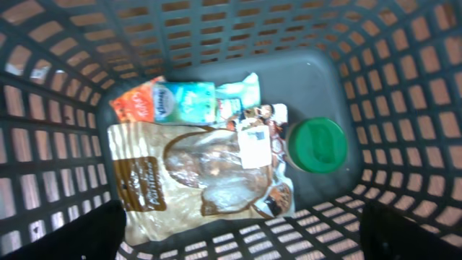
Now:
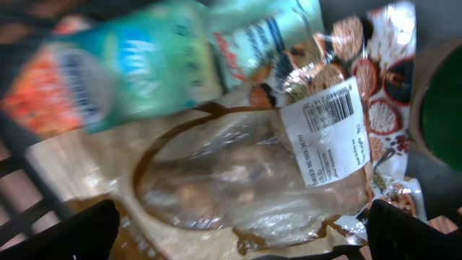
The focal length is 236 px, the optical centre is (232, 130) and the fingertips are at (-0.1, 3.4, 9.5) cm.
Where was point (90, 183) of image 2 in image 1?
[138, 149]
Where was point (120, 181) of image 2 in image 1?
[158, 149]
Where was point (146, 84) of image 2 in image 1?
[188, 108]
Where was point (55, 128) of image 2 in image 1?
[130, 119]
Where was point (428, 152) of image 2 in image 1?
[293, 163]
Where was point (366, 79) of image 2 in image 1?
[272, 128]
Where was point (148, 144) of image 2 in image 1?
[173, 137]
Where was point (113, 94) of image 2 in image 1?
[174, 108]
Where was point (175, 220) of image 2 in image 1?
[178, 176]
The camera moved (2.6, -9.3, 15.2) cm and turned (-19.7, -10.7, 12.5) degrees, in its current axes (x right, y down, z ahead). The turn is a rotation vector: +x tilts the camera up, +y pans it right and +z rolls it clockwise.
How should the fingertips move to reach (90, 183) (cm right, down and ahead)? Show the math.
In image 1: (138, 149)
Lens distortion: small
Corrected for the turn = (138, 149) rotated by (19.7, 10.7, -12.5) degrees = (182, 83)
Disparity in y = 83 - 183 = -100 px
Pixels from centre = 83 - 130 = -47 px
Depth = (focal length × move down - pixels from centre × move ahead) / disparity = (236 × (-9.3) - (-47) × 15.2) / (-100) = (-2194.8 - (-714.4)) / (-100) = -1480.4 / (-100) = 14.8 cm
Right of the camera = (x - centre x) × depth / focal length = (90 - 232) × 14.8 / 236 = -8.9 cm
Down from the camera = (y - centre y) × depth / focal length = (183 - 130) × 14.8 / 236 = 3.3 cm
From the fingertips = (right, down, depth) - fingertips = (-8.9, 3.3, 14.8) - (-0.1, 3.4, 9.5) = (-8.8, -0.1, 5.3) cm
Would closing now pinch that exact spot? no
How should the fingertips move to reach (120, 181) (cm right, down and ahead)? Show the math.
In image 1: (158, 149)
Lens distortion: small
Corrected for the turn = (158, 149) rotated by (19.7, 10.7, -12.5) degrees = (200, 78)
Disparity in y = 78 - 181 = -103 px
Pixels from centre = 78 - 130 = -52 px
Depth = (focal length × move down - pixels from centre × move ahead) / disparity = (236 × (-9.3) - (-52) × 15.2) / (-103) = (-2194.8 - (-790.4)) / (-103) = -1404.4 / (-103) = 13.6 cm
Right of the camera = (x - centre x) × depth / focal length = (120 - 232) × 13.6 / 236 = -6.5 cm
Down from the camera = (y - centre y) × depth / focal length = (181 - 130) × 13.6 / 236 = 2.9 cm
From the fingertips = (right, down, depth) - fingertips = (-6.5, 2.9, 13.6) - (-0.1, 3.4, 9.5) = (-6.4, -0.5, 4.1) cm
Would closing now pinch that exact spot? no
